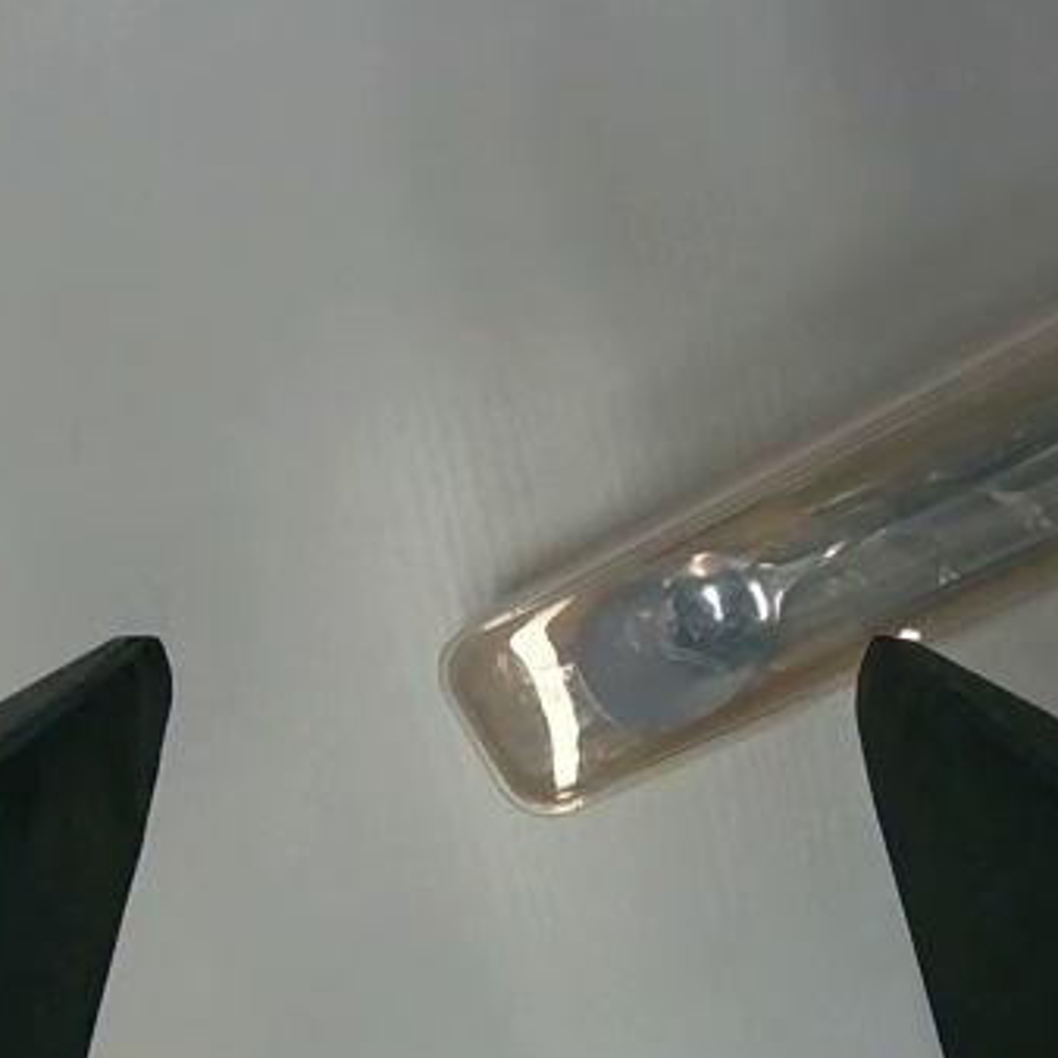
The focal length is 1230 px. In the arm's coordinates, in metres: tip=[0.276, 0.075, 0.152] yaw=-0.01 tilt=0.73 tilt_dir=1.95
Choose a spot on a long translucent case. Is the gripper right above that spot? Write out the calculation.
Long translucent case: at (950, 508)
Where the gripper would land: (712, 471)
Error right in the image ≈ 0.052 m
Error up in the image ≈ -0.003 m
Image right, in the arm's axes = (cos(yaw), sin(yaw)) = (cos(-0.01), sin(-0.01)) = (1.000, -0.010)
Image up, in the arm's axes = (-sin(yaw), cos(yaw)) = (0.010, 1.000)
Move = error right * image right + error up * image up = 0.052 * (1.000, -0.010) + (-0.003) * (0.010, 1.000) = (0.052, -0.004) m
Goal = tip + move = (0.276, 0.075) + (0.052, -0.004) = (0.328, 0.071) m
Length of the move = sqrt(0.052^2 + (-0.004)^2) = 0.052 m
Lined up (within 0.02 m)? 0.052 >= 0.02, so no
